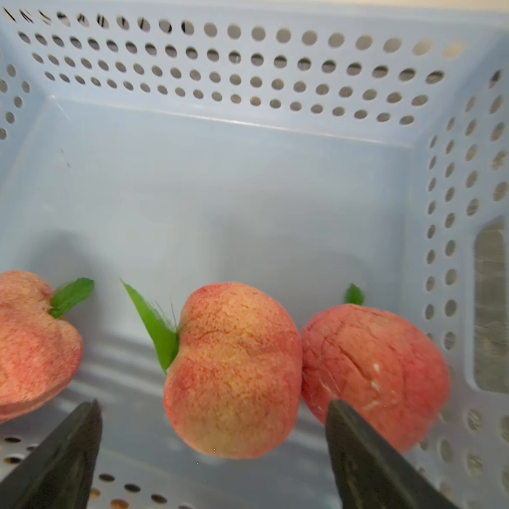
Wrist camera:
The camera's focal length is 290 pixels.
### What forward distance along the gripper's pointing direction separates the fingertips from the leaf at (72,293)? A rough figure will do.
9 cm

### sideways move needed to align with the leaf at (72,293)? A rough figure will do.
9 cm left

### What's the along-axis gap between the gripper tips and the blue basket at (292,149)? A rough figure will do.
17 cm

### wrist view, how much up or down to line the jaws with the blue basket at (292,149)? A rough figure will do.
5 cm up

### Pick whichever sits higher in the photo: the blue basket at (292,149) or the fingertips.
The blue basket at (292,149)

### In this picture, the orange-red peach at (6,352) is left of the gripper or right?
Left

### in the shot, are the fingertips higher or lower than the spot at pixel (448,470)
Higher

